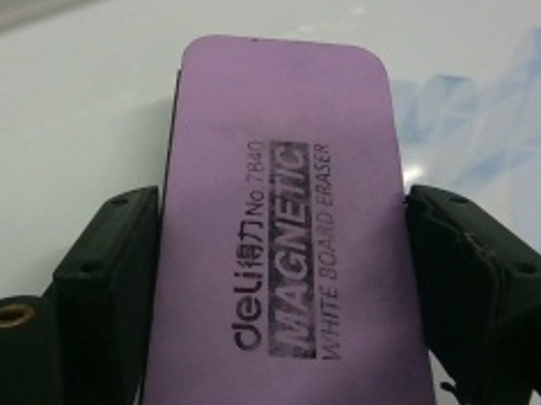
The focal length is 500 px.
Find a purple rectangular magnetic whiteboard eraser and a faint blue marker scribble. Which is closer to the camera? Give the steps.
Purple rectangular magnetic whiteboard eraser: at (287, 396), depth ≈ 7.6 cm
Faint blue marker scribble: at (530, 133), depth ≈ 15.0 cm
Comparison: 7.6 < 15.0
Answer: purple rectangular magnetic whiteboard eraser
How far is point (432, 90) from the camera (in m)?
0.158
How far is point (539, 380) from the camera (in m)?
0.069
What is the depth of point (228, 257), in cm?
8.6
